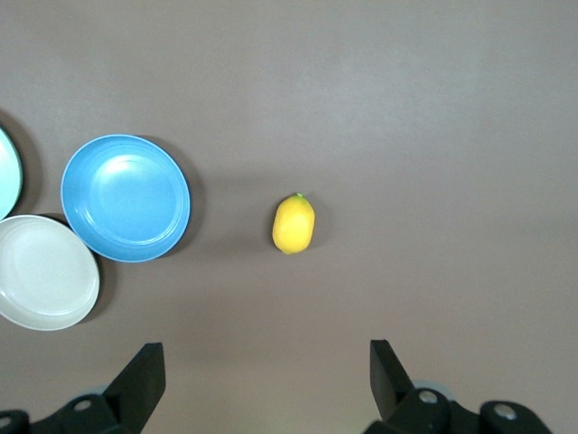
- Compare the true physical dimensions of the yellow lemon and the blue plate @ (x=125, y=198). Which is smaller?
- the yellow lemon
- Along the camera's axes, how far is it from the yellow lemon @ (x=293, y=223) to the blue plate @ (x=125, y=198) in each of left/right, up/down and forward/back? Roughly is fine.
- 0.26 metres left, 0.04 metres up, 0.07 metres forward
